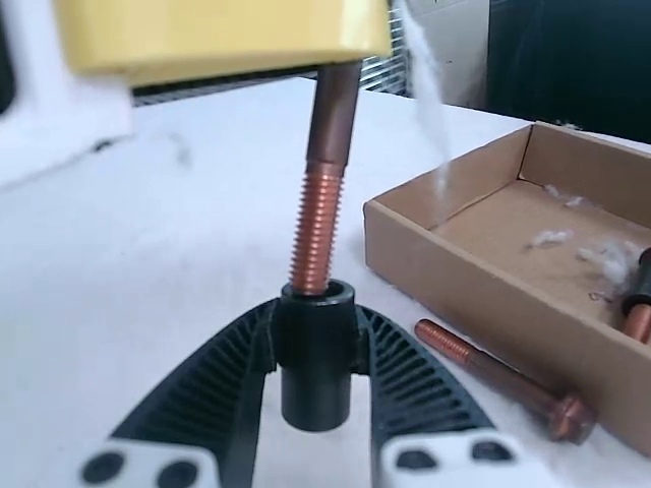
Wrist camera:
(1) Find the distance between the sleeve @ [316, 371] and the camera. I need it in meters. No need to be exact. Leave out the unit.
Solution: 0.12
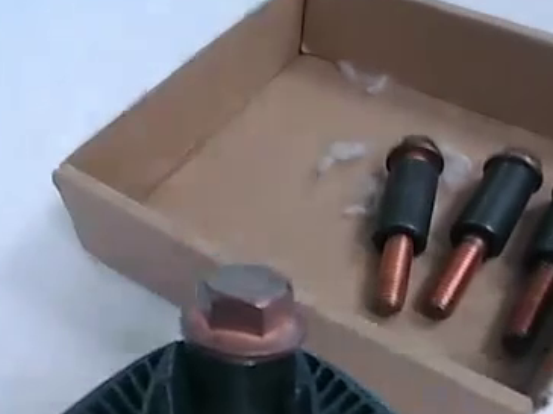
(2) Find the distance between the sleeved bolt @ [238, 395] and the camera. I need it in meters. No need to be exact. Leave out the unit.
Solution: 0.11
